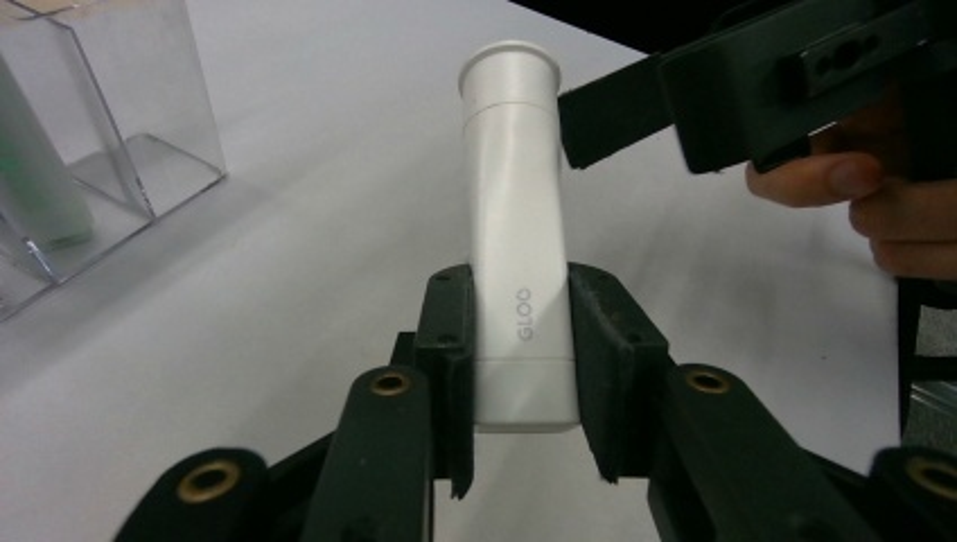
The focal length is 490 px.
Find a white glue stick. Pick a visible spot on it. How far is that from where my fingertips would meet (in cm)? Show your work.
Where the fingertips would meet: at (522, 299), depth ≈ 11.2 cm
White glue stick: at (517, 245), depth ≈ 8.8 cm
Forward = object depth - fingertip depth = 8.8 - 11.2 = -2.4 cm
Right of the fingertips ≈ -0.3 cm
Down from the fingertips ≈ -1.1 cm
Distance = √(forward² + right² + down²) = √((-2.4)² + (-0.3)² + (-1.1)²) = 2.7 cm
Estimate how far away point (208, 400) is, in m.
0.159
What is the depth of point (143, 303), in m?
0.180
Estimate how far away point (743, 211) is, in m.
0.281
